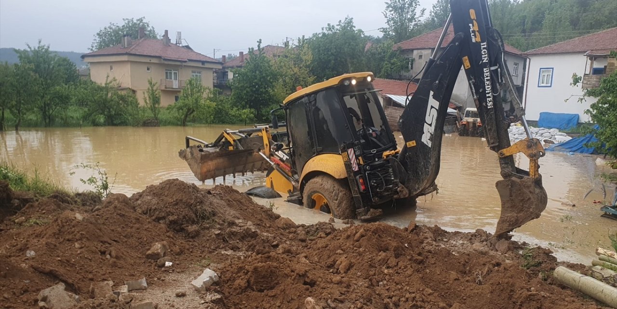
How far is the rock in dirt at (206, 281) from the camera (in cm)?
392.2
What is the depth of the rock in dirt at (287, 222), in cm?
616.4
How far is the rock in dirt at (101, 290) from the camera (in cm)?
355.7
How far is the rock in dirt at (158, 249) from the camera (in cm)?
449.8
